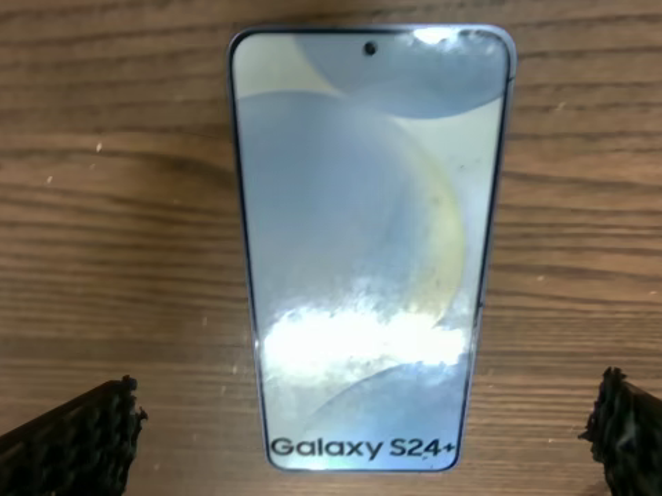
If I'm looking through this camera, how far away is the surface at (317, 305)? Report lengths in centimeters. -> 14.6 cm.
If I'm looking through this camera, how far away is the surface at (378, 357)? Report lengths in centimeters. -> 15.3 cm.
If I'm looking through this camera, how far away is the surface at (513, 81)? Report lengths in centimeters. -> 12.4 cm.
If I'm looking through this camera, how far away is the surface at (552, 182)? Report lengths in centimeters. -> 13.5 cm.
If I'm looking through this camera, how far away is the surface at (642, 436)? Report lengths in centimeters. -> 8.0 cm.
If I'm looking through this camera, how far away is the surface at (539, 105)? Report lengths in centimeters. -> 12.6 cm.
